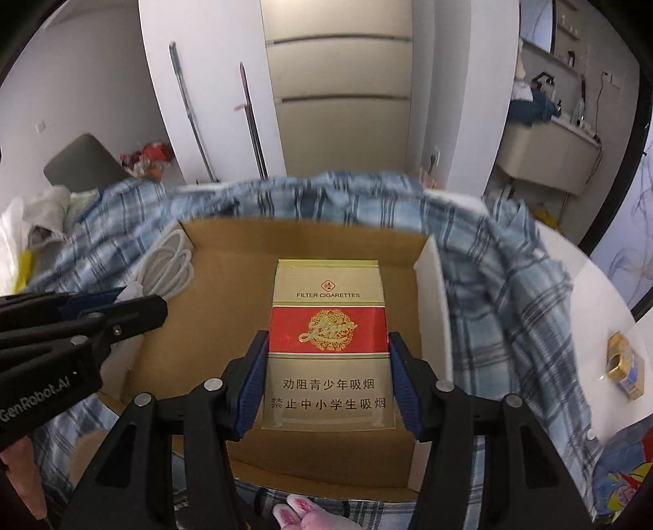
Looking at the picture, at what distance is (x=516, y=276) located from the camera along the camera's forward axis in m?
0.15

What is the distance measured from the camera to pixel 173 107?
44.32 inches

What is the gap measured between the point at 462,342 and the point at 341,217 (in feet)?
0.56

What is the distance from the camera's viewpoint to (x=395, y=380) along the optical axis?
93mm

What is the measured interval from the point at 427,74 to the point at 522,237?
53.79 inches

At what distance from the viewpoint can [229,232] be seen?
8.66 inches

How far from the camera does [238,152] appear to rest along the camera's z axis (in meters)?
1.45

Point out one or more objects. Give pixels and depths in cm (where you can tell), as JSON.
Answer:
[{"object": "chair", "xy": [82, 162]}, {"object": "plaid shirt", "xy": [506, 294], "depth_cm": 16.0}, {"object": "cable", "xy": [169, 265]}]

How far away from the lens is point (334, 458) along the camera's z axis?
12.3cm

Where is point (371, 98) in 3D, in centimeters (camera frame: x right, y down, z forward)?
(16.8, -64.0, 75.1)

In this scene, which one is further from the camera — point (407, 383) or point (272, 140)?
point (272, 140)

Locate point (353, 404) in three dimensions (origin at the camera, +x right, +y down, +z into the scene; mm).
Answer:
(12, 55, 93)

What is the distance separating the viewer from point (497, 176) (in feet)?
4.40

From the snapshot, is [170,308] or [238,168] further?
[238,168]

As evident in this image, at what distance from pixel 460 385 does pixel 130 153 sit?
11.198ft

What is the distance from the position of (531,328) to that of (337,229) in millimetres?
169

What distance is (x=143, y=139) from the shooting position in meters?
2.12

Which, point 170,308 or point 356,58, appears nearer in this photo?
point 170,308
